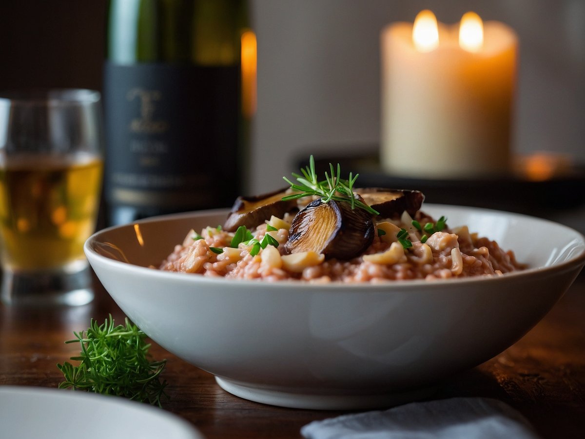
How far apart are the bottle label at (171,135) and the risotto at (361,267) in real space, point to point? Measure in cm. -> 32.4
What would a ruler say the bowl base at (322,399) is, lengthwise? Measure in cm. -> 8.4
The white pillar candle at (447,99) is how far from the camera? Measure in cm. -> 75.4
